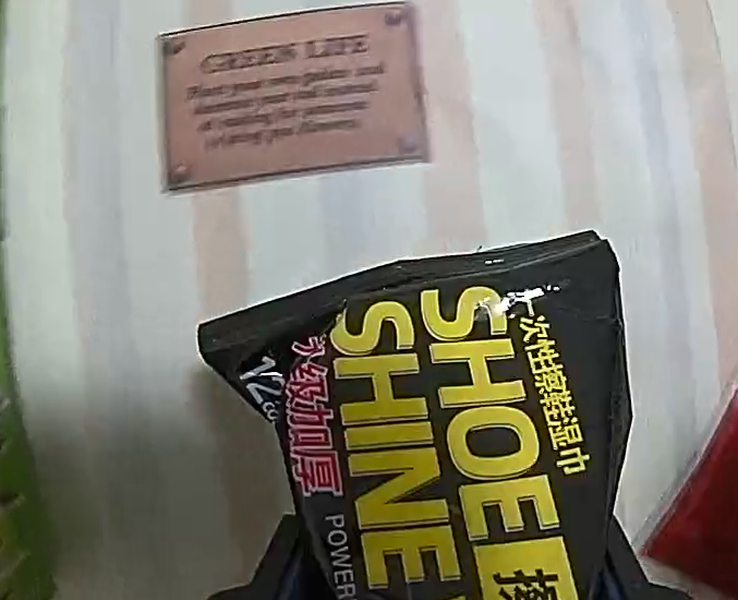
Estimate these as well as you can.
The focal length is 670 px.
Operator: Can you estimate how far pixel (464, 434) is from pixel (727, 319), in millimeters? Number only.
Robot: 126
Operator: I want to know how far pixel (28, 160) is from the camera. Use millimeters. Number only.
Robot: 184
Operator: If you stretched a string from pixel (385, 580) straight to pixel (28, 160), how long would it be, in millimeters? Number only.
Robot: 164
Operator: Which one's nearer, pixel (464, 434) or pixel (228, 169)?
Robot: pixel (464, 434)
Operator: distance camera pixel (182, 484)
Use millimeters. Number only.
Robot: 182
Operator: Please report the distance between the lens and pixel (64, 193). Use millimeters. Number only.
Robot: 183
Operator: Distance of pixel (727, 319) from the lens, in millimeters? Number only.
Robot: 181
